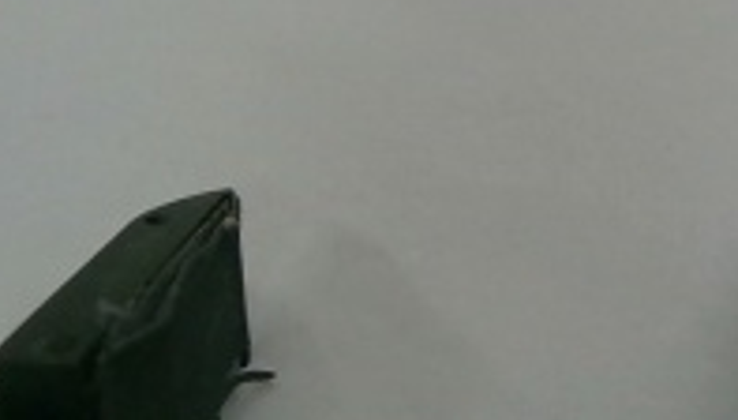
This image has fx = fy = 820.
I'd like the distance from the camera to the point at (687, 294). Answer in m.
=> Maybe 0.109 m.
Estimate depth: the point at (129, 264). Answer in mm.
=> Its depth is about 78 mm.
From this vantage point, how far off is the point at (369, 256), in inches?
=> The depth is 4.6 in.
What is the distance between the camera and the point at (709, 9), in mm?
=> I'd estimate 131 mm.
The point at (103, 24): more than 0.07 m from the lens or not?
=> Yes.
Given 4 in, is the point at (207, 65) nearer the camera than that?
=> No.
